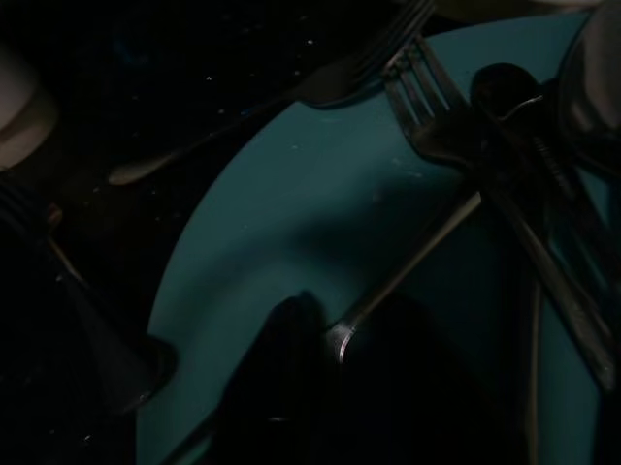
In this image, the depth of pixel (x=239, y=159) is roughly 12.7 cm.
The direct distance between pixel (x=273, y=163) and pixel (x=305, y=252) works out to 3.1 cm.
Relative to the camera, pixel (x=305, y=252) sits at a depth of 11.6 cm.
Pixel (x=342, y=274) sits 11.0 cm from the camera.
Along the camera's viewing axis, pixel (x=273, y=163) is 12.5 cm out.
